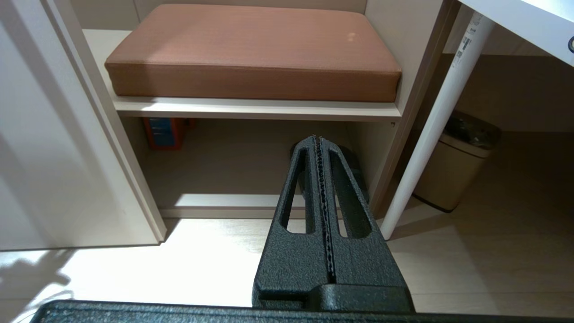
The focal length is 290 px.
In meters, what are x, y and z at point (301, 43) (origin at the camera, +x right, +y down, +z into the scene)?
(0.035, -0.312, 0.740)

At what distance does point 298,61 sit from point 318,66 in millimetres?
47

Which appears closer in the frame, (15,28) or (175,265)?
(15,28)

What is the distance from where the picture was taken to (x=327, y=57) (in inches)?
27.10

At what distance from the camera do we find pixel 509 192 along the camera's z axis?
1077mm

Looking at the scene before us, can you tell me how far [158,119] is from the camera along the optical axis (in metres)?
0.982

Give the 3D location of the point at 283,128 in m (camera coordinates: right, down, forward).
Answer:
(-0.019, -0.147, 1.185)

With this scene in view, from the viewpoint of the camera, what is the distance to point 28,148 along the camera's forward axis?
60.2 cm

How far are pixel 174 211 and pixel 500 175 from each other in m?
1.238

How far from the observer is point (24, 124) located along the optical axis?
563 millimetres

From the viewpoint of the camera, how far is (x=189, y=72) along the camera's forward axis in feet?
2.153

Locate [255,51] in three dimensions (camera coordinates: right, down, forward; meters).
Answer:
(-0.077, -0.270, 0.689)

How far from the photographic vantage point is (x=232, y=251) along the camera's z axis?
0.871 meters

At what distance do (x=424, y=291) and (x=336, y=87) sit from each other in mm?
615

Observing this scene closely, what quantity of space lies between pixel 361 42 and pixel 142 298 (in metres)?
0.892

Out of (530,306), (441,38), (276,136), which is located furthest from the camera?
(276,136)

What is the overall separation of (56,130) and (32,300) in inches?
19.44

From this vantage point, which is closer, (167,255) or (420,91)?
(420,91)

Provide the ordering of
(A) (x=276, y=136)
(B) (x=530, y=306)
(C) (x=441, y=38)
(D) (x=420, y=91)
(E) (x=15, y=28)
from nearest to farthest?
(E) (x=15, y=28) → (C) (x=441, y=38) → (D) (x=420, y=91) → (B) (x=530, y=306) → (A) (x=276, y=136)

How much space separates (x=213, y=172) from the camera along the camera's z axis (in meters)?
1.009

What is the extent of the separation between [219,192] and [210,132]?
310 mm

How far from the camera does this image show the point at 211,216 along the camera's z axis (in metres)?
0.948

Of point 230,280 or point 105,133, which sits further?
point 230,280
